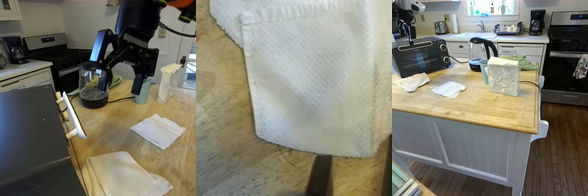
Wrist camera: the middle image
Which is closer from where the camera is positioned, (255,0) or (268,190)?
(255,0)

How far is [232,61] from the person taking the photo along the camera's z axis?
37.4 cm

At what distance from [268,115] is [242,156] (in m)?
0.055

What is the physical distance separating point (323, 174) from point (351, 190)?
0.302 meters

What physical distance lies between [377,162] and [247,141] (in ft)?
0.501

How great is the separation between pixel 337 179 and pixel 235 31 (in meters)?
0.196

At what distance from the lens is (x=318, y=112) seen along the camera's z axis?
38.0 centimetres

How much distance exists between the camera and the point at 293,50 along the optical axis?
0.369 meters

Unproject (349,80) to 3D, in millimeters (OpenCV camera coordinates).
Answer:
(58, -19, 378)

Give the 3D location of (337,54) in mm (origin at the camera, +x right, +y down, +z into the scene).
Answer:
(45, -45, 374)

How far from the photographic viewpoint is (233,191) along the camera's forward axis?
396 mm

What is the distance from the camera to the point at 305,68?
37.2cm

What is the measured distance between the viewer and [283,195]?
0.408 meters

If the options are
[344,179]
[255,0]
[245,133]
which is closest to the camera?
[255,0]

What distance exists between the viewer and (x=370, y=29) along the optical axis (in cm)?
37.4

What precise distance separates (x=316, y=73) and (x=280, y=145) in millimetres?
89

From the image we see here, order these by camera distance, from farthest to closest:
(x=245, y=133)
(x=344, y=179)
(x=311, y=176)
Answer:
(x=344, y=179) → (x=245, y=133) → (x=311, y=176)

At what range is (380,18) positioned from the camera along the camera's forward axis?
0.379 metres

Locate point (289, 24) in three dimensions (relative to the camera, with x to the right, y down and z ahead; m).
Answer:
(-0.003, -0.072, 0.367)

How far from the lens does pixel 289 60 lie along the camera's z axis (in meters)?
0.370

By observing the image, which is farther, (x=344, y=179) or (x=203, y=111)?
(x=344, y=179)

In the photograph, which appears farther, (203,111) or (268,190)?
(268,190)

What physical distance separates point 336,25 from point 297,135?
12.1 centimetres
